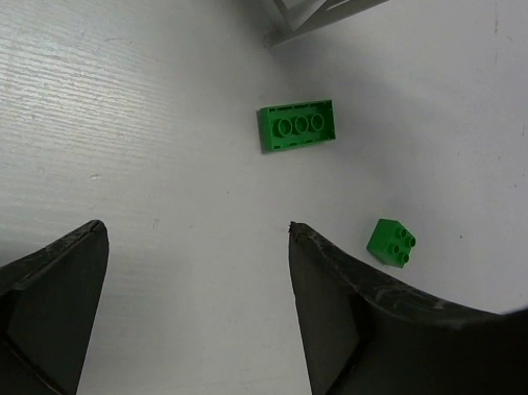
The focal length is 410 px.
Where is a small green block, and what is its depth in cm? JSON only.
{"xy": [391, 243], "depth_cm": 35.2}
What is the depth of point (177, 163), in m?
0.271
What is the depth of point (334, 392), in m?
0.094
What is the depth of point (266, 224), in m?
0.308
